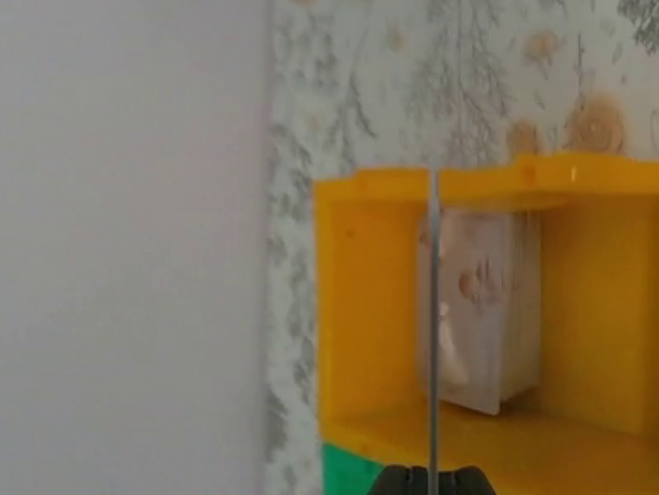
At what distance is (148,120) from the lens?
0.464 metres

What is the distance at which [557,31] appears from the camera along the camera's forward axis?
0.315 m

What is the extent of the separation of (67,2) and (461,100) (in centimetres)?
22.7

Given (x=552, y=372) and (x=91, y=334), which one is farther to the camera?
(x=91, y=334)

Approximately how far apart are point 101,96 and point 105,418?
0.644ft

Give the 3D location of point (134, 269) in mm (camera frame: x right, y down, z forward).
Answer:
(-118, 14, 474)

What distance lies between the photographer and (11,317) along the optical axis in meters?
0.436

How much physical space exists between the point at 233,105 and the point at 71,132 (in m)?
0.105

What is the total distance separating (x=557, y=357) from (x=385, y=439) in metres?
0.085

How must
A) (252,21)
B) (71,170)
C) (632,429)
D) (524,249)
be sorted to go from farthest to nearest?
(252,21), (71,170), (524,249), (632,429)

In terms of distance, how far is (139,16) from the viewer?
17.75 inches

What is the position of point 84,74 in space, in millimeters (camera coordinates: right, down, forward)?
(-137, -98, 438)

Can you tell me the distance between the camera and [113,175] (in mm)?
457

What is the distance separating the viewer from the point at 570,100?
31.2 cm

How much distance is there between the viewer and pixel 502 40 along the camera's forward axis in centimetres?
34.0

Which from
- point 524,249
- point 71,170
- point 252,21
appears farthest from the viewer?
point 252,21

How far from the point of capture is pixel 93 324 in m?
0.465

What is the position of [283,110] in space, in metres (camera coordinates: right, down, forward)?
(-0.029, -0.090, 0.495)

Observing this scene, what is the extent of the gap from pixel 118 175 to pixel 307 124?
11.7cm

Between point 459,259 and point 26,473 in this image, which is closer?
point 459,259

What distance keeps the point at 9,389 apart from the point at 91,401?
4.8cm

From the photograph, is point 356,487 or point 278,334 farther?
point 278,334

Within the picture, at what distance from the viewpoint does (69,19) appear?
1.406 ft
